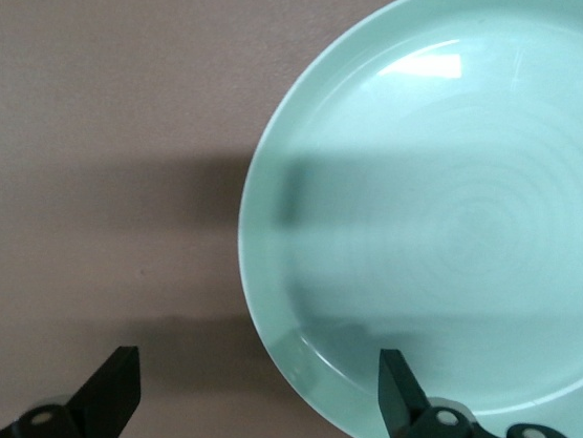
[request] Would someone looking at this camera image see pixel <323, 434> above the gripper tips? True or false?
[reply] false
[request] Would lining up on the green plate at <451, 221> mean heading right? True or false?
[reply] true
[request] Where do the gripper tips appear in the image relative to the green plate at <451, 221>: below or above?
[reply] below
